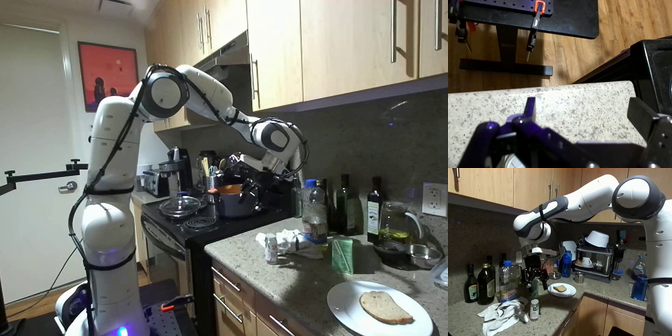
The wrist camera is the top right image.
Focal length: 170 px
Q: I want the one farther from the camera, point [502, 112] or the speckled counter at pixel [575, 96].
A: speckled counter at pixel [575, 96]
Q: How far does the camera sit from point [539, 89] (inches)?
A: 14.4
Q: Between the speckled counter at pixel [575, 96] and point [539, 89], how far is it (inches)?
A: 3.3
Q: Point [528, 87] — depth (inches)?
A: 46.1
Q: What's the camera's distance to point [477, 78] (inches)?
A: 42.4
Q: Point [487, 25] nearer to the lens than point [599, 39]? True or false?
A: True
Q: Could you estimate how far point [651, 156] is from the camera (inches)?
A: 3.1
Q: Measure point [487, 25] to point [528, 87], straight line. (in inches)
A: 20.3
